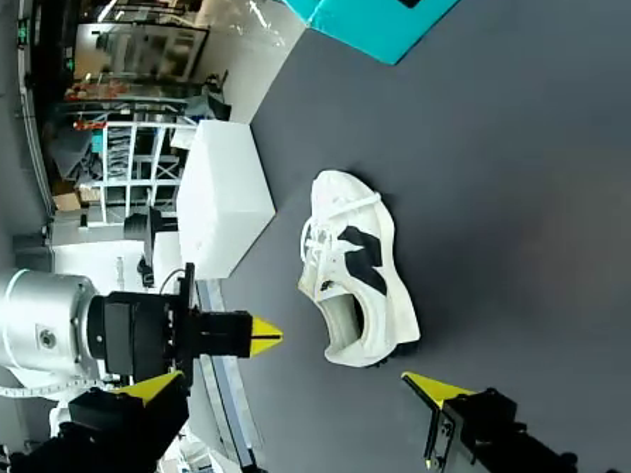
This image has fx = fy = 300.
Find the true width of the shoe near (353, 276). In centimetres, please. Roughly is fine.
approx. 13 centimetres
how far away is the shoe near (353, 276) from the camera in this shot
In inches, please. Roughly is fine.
approx. 14 inches
